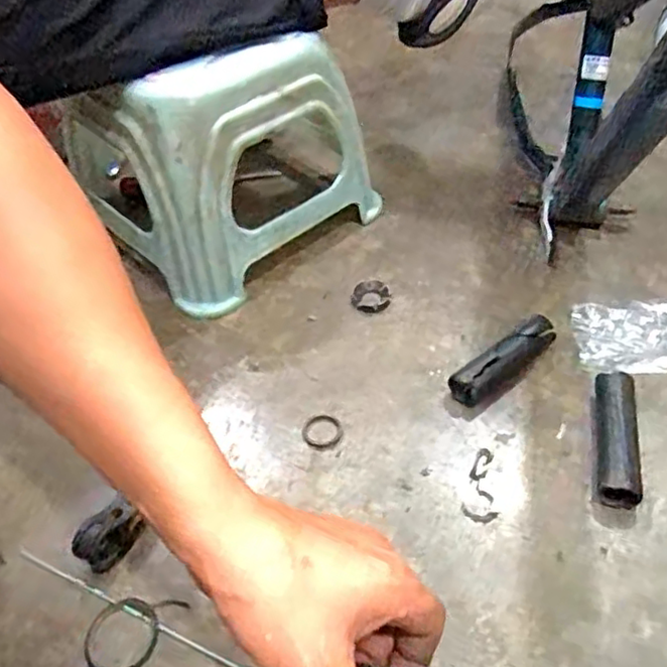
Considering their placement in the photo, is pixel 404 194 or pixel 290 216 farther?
pixel 404 194

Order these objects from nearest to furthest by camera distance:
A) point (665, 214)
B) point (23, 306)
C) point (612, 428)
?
point (23, 306) → point (612, 428) → point (665, 214)

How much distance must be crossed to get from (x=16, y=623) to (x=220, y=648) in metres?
0.15

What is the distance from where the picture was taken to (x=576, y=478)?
0.53 meters

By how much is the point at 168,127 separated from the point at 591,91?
0.44 metres

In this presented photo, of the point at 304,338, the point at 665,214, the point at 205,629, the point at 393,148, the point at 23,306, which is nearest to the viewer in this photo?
the point at 23,306

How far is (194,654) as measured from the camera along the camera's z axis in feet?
1.54

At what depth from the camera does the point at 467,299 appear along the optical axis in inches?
26.57

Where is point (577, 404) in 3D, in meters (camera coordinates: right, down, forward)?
(0.220, 0.064, 0.578)

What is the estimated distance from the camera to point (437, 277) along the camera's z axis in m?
0.70

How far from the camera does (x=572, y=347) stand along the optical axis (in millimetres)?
620

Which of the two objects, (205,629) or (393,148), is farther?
(393,148)

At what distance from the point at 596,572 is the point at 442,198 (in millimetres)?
473

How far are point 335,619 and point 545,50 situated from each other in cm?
94.6

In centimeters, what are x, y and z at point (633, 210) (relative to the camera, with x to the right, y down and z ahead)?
(35.0, -14.4, 73.5)

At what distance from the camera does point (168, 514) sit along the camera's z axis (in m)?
0.30

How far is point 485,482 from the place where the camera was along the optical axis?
21.07 inches

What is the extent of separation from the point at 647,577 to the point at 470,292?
0.32 meters

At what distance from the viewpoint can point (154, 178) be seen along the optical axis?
2.012 ft

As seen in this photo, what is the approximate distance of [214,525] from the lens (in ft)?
0.98

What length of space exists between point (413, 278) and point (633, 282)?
235 mm

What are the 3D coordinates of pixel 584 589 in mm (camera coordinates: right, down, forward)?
(183, 185, 473)

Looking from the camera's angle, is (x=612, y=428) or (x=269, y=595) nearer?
(x=269, y=595)
